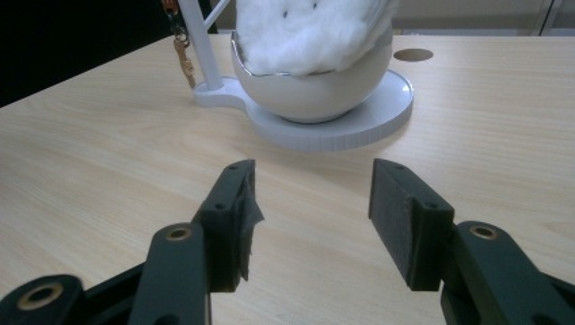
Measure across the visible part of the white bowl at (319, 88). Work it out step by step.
Actual size ≈ 11.5 cm
Opposite edges: (238, 79), (382, 75)
Size in the image = √((382 - 238)² + (79 - 75)²) = 144 px
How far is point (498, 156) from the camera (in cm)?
21.6
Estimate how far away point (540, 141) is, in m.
0.223
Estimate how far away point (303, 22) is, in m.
0.212
